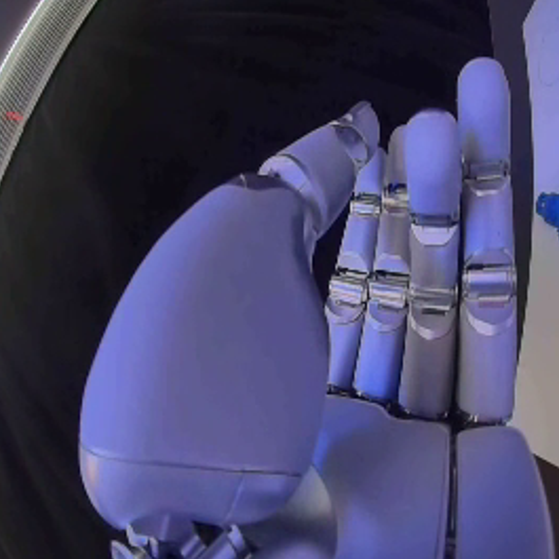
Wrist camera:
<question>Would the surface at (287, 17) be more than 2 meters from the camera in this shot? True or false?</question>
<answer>False.</answer>
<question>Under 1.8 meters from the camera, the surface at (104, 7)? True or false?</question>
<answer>True.</answer>
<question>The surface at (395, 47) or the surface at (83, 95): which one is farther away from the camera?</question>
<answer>surface at (83, 95)</answer>
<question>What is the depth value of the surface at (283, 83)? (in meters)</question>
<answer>0.619</answer>
